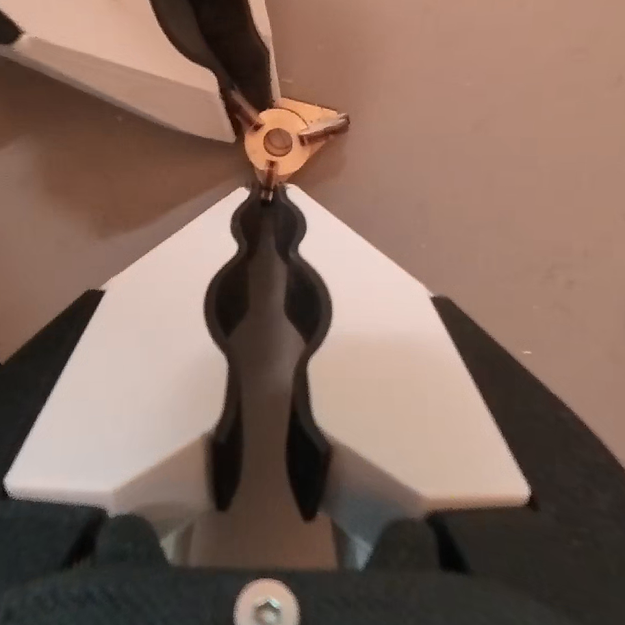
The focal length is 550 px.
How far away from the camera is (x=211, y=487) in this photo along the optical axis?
0.075m

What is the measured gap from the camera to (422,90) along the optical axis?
14.2 cm

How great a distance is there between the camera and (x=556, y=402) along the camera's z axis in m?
0.081

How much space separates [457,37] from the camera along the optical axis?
0.444 ft

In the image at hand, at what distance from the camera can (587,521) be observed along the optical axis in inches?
2.68

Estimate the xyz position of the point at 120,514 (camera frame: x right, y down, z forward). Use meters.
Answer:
(-0.022, 0.022, 0.064)

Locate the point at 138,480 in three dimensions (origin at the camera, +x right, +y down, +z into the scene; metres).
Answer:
(-0.021, 0.019, 0.067)

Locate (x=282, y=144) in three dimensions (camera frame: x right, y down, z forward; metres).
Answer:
(-0.009, -0.046, 0.143)

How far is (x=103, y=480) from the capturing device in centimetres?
6.7

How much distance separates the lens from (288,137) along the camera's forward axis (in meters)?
0.142

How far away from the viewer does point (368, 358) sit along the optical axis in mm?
85

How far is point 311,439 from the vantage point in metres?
0.075

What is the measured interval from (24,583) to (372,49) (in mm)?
132

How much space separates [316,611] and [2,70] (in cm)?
15.4
